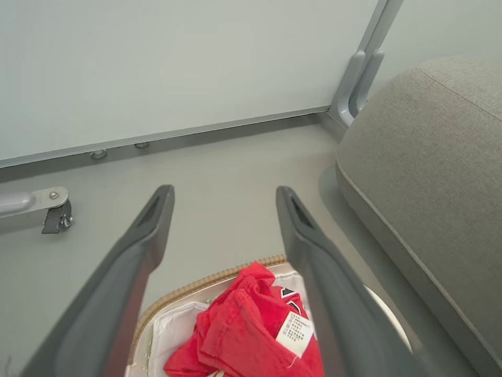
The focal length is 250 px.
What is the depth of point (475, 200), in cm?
30.6
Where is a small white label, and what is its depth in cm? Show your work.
Pixel: (295, 334)
Edges: (288, 348), (303, 318)
Size in the image = sqrt((303 - 288)^2 + (348 - 318)^2) = 34 px
Actual size ≈ 3.0 cm
Distance from the camera = focal length * actual size / size in the image = 250 * 3.0 / 34 = 22.1 cm
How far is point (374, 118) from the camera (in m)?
0.430
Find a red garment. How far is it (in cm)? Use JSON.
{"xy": [232, 346], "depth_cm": 25.4}
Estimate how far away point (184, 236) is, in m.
0.518
